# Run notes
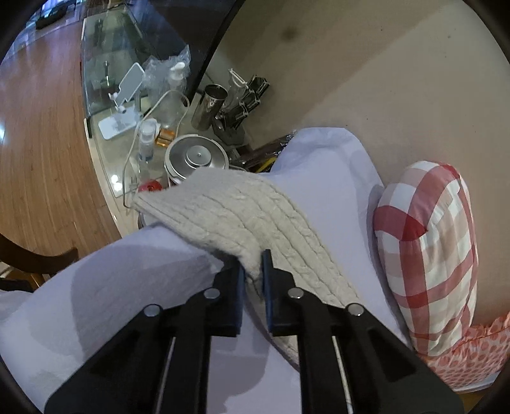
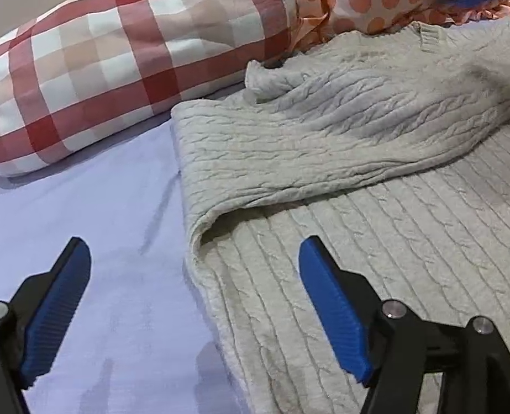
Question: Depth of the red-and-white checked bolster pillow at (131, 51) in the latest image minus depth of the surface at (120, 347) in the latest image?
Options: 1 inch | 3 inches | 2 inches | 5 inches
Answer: 5 inches

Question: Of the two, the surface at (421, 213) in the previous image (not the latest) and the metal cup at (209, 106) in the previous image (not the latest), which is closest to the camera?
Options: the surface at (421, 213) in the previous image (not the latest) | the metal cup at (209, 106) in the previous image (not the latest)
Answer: the surface at (421, 213) in the previous image (not the latest)

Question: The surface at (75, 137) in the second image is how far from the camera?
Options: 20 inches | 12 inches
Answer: 12 inches

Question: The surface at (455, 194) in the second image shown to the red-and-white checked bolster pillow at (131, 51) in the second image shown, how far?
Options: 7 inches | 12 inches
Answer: 12 inches

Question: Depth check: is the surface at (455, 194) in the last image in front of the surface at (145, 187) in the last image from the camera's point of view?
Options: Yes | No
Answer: Yes

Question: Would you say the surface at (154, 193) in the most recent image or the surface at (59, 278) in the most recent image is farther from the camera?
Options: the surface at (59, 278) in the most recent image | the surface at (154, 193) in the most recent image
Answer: the surface at (154, 193) in the most recent image

